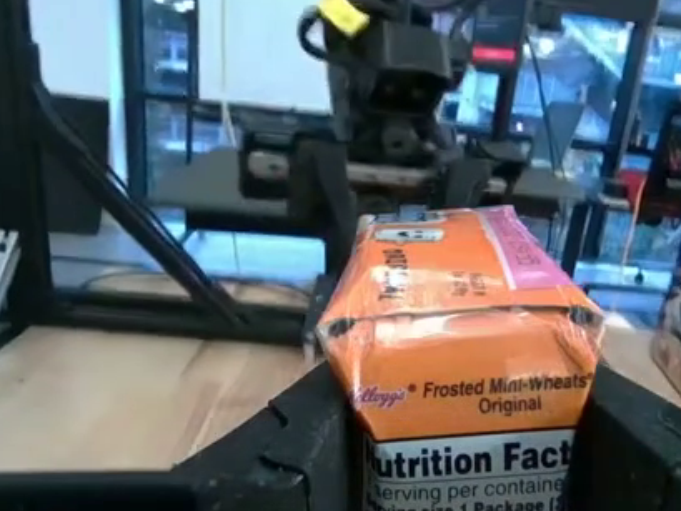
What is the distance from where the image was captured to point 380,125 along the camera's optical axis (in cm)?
34.1

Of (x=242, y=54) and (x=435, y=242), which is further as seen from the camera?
(x=242, y=54)

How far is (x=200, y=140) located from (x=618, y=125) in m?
2.738

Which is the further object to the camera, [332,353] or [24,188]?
[24,188]

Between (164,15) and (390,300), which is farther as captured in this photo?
(164,15)

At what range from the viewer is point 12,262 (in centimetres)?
60.3

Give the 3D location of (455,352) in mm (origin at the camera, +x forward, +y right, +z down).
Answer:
(74, 16, 14)

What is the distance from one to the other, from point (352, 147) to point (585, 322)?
0.908ft

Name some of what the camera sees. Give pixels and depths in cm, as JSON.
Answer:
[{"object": "orange box", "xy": [462, 380], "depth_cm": 7.4}, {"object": "nutrition side panel", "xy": [473, 481], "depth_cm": 7.5}]

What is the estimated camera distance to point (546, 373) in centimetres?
7.3

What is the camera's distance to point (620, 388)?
2.94 inches

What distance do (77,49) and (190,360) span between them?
3430mm

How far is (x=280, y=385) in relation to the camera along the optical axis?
559mm

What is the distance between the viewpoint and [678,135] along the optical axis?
6.268ft

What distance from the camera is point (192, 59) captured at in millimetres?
3424

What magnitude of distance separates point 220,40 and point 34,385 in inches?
125.11

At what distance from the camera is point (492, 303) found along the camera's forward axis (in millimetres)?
79

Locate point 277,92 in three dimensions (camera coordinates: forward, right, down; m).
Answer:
(3.377, -0.371, -0.996)
